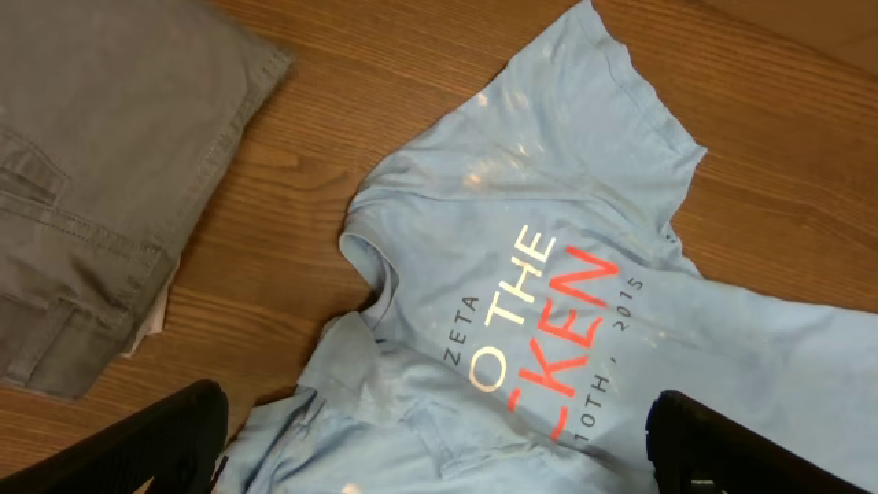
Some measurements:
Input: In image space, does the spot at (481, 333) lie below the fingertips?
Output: No.
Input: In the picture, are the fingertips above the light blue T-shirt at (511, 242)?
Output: No.
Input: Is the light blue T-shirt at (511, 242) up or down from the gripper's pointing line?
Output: Down.
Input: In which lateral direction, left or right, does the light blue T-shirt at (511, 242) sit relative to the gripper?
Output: Right.
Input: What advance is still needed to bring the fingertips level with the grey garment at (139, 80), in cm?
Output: Roughly 21.6 centimetres.
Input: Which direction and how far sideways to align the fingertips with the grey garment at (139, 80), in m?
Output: 0.184 metres to the left.
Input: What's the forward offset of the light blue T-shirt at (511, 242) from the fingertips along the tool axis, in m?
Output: Roughly 0.277 metres.
